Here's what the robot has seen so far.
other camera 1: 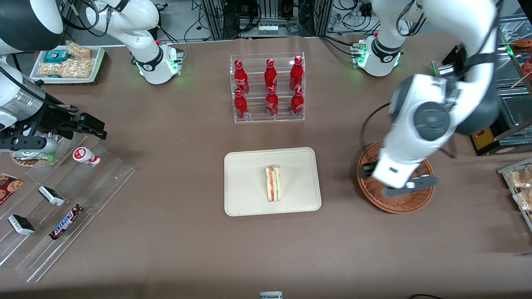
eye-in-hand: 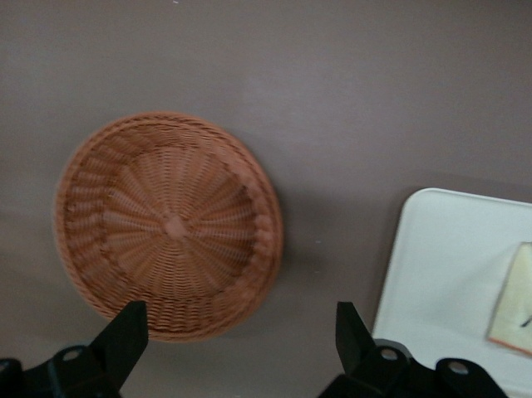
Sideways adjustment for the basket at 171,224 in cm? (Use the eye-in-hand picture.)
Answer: Left: 11.9cm.
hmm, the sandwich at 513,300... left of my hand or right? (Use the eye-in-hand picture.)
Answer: Right.
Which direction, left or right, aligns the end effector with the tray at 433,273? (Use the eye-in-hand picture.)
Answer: Right.
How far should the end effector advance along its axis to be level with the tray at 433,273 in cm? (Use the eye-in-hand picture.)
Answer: 24.9cm.
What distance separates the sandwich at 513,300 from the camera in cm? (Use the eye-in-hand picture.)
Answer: 42.0cm.
